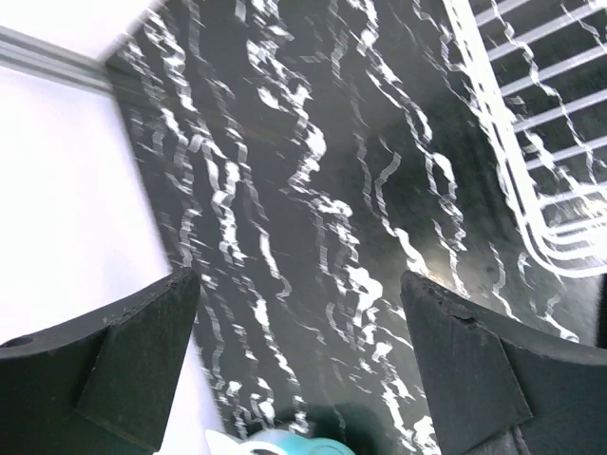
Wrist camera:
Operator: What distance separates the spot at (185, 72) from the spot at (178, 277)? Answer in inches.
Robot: 15.4in
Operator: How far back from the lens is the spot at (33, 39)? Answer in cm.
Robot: 44.0cm
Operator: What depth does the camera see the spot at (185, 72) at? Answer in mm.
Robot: 446mm
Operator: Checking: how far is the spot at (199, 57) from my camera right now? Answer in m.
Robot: 0.435m
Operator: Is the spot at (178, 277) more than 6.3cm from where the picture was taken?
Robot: Yes
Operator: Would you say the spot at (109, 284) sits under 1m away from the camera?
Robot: Yes
